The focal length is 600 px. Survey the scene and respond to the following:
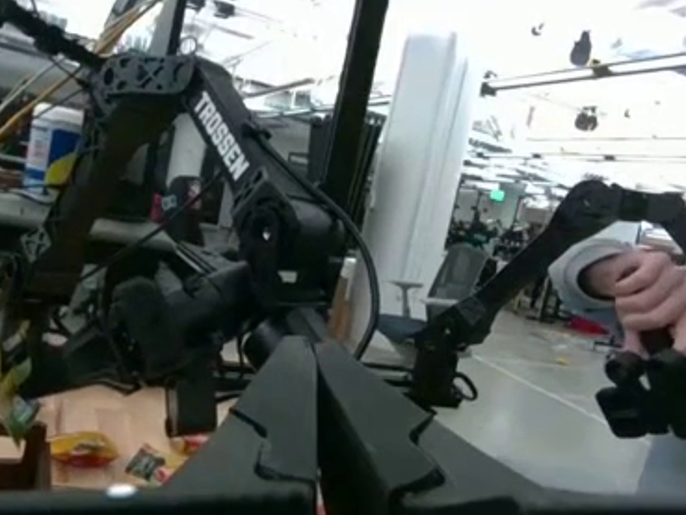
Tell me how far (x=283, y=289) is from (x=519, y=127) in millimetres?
4933

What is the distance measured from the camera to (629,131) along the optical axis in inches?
188.99

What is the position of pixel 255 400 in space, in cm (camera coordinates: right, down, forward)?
(-1.2, 1.9, 7.8)

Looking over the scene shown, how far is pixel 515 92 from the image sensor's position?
4840mm

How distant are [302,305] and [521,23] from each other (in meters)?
4.363

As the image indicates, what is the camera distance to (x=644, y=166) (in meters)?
4.924

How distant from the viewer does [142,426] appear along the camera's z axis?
2.004 ft

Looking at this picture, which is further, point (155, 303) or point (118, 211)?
point (118, 211)

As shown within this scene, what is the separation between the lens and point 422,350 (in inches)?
36.22

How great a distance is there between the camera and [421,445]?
0.227 feet

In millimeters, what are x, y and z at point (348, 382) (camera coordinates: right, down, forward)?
(1, 18, 87)

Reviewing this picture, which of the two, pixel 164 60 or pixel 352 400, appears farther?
pixel 164 60

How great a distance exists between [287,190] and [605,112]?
16.043ft

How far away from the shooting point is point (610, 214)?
686 mm

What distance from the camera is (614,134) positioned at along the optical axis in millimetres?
4851

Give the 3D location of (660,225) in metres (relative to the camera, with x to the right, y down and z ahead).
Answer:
(0.344, -0.034, 0.706)

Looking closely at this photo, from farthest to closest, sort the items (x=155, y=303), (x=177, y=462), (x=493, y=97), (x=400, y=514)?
1. (x=493, y=97)
2. (x=177, y=462)
3. (x=155, y=303)
4. (x=400, y=514)

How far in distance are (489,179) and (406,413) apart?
5.334 metres

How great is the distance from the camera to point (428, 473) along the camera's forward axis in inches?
2.49

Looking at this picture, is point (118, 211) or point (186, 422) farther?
point (118, 211)

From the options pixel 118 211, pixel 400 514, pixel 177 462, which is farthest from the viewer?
pixel 118 211

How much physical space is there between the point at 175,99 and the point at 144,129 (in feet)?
0.189

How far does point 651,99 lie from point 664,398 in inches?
182.71
